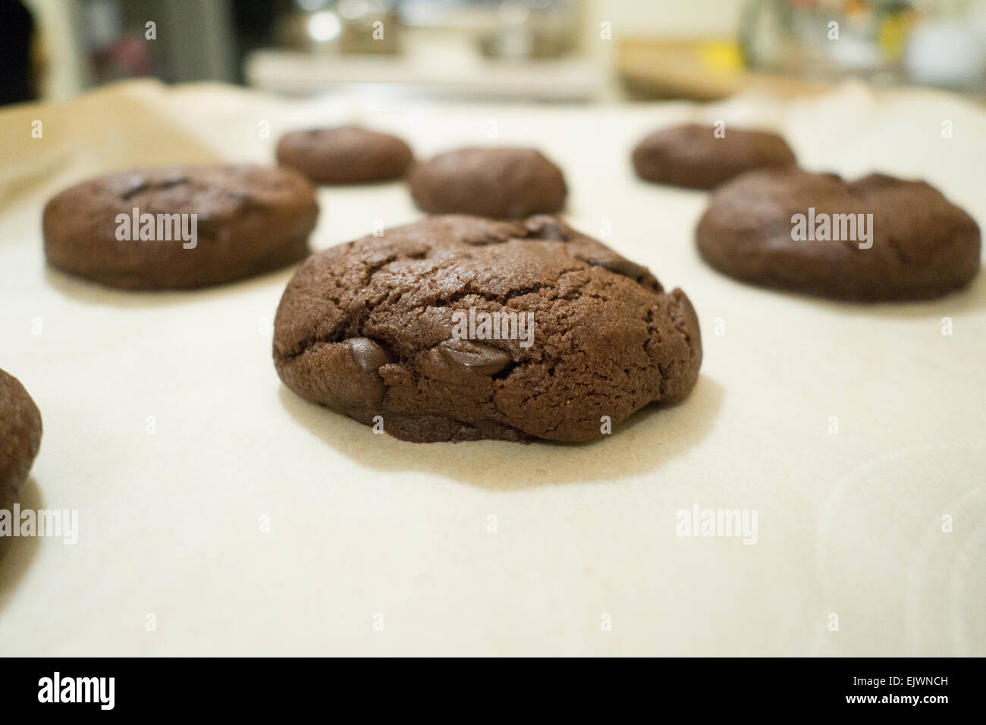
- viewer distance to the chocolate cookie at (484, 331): 0.18 metres.
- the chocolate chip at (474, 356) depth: 0.17 metres.
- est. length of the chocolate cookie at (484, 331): 0.07 metres.
